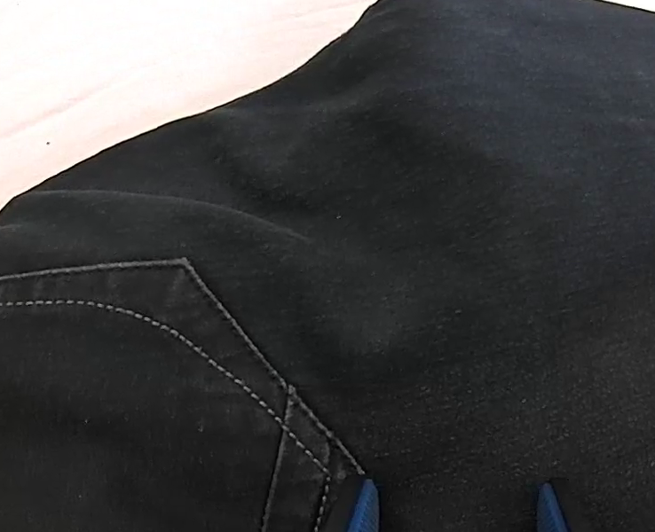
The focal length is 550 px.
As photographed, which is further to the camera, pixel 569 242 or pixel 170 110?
pixel 170 110

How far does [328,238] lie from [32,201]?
0.112 m

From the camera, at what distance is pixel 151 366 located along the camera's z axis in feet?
0.475

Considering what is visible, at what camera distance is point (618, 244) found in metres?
0.134

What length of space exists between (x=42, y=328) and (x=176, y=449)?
2.37 inches

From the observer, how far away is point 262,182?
172 mm

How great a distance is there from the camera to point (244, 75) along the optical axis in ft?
0.719

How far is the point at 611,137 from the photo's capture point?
0.489 feet

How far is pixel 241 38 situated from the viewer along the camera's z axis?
23.3 cm

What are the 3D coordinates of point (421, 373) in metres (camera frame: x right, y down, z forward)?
(0.023, 0.027, 0.132)

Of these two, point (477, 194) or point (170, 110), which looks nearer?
point (477, 194)

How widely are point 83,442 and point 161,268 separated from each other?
55 millimetres

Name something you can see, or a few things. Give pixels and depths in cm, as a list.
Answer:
- stitched back pocket (101,412): 14.2 cm
- black pants (545,235): 13.8 cm

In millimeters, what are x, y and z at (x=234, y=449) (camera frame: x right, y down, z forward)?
(-25, 45, 134)

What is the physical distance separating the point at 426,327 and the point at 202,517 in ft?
0.250

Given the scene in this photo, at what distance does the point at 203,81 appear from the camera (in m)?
0.222

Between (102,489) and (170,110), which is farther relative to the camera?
(170,110)

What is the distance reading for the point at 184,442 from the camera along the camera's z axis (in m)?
0.136
